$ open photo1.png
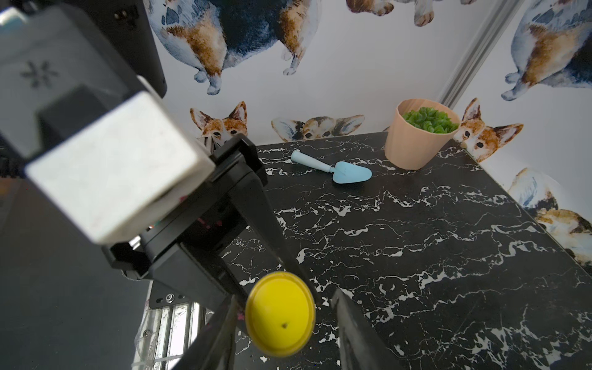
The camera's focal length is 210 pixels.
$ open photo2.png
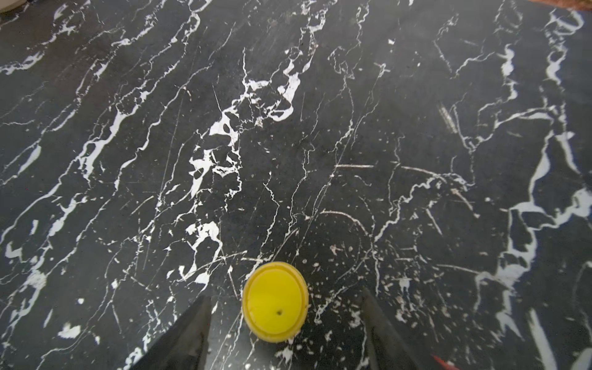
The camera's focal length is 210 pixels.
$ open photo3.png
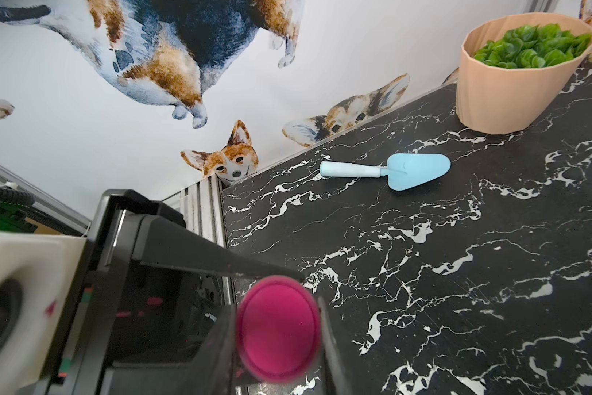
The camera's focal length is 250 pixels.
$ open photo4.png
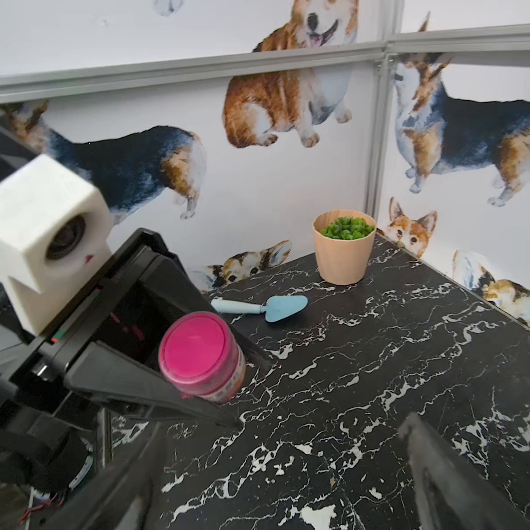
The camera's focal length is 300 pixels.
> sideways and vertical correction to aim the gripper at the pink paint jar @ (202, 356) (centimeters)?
3.6 cm left and 0.4 cm up
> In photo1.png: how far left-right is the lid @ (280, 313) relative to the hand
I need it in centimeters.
0.4 cm left
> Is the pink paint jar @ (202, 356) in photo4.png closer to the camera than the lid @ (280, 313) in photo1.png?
No
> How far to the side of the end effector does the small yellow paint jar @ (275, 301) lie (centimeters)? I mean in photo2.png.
0.7 cm left
